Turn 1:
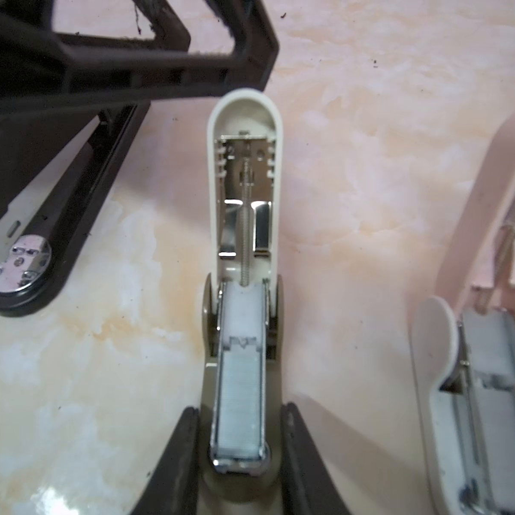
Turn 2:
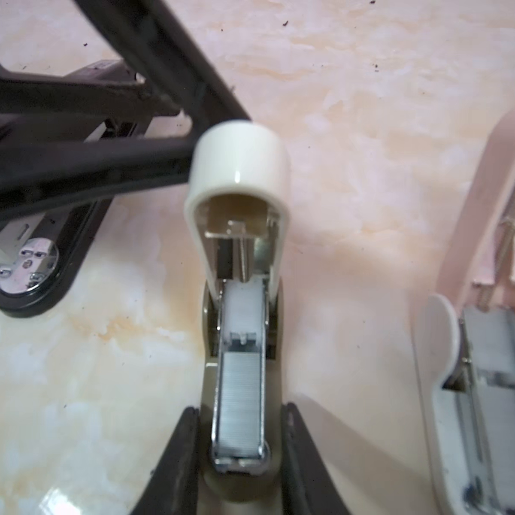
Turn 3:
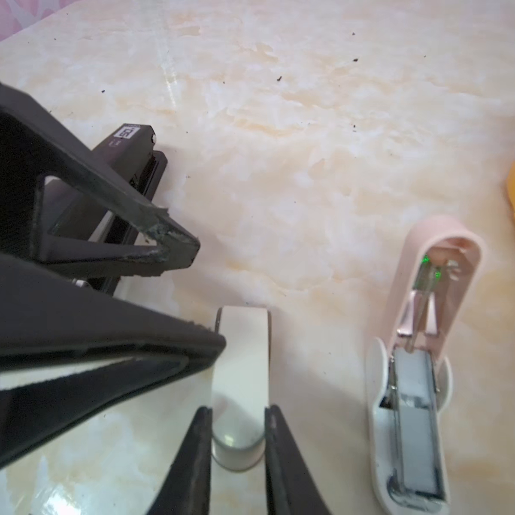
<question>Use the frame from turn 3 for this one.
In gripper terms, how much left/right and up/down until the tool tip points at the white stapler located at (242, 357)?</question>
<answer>4 mm to the right; 3 mm up</answer>
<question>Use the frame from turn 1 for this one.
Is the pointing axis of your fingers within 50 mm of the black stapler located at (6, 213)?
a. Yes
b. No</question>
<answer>b.</answer>
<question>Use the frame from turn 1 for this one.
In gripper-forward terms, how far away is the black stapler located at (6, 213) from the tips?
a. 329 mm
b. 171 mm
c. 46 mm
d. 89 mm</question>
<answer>c.</answer>
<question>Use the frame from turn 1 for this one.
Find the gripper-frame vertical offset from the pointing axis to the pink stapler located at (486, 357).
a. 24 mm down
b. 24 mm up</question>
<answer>b.</answer>
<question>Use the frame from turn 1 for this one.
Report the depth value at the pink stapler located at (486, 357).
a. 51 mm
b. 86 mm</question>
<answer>b.</answer>
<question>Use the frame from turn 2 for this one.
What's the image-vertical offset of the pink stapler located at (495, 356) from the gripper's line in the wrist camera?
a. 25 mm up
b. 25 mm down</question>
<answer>a.</answer>
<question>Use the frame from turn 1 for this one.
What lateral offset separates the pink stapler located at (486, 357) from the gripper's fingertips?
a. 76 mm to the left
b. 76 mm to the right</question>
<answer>b.</answer>
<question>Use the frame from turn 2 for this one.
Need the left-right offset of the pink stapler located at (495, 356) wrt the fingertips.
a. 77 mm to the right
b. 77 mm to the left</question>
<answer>a.</answer>
